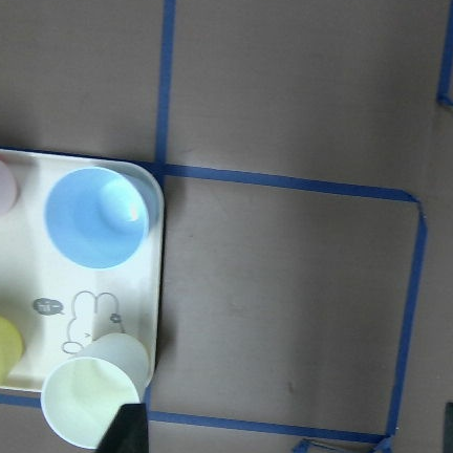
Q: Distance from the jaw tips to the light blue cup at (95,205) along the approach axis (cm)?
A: It's 27.2 cm.
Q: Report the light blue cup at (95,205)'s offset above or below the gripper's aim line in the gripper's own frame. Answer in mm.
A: You'd move 58 mm up.
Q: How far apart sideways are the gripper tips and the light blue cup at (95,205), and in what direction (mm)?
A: Just about 159 mm left.
